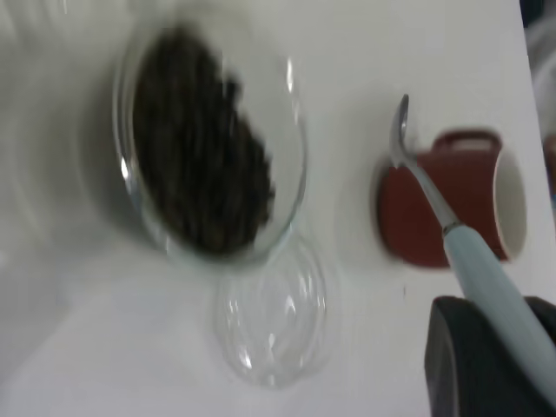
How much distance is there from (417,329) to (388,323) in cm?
4.9

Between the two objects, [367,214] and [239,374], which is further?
[367,214]

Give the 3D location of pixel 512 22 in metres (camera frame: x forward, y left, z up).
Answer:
(0.729, -0.309, 0.261)

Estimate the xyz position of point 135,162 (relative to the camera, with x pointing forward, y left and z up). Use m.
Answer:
(0.161, 0.044, 0.016)

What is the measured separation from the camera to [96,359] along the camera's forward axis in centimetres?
22.6

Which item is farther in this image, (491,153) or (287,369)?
(491,153)

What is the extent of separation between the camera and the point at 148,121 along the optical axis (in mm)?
166

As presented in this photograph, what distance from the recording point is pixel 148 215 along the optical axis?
16.1 cm

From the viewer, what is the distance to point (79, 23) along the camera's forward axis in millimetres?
227

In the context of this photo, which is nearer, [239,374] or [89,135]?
[89,135]

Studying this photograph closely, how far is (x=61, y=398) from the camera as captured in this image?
214 millimetres

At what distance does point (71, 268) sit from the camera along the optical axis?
0.219 meters

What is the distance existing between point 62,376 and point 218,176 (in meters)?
0.105

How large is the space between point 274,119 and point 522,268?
20.10 inches

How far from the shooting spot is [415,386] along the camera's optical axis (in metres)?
0.443

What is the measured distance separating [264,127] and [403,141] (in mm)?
184

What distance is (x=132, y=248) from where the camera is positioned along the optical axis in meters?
0.241
